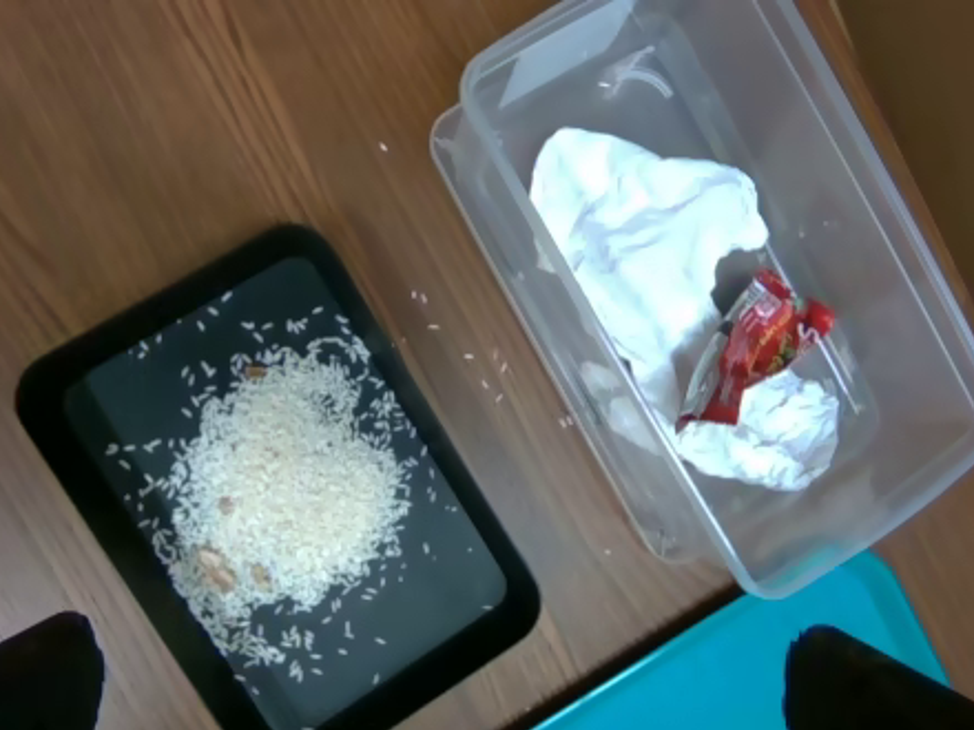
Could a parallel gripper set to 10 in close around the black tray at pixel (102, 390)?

yes

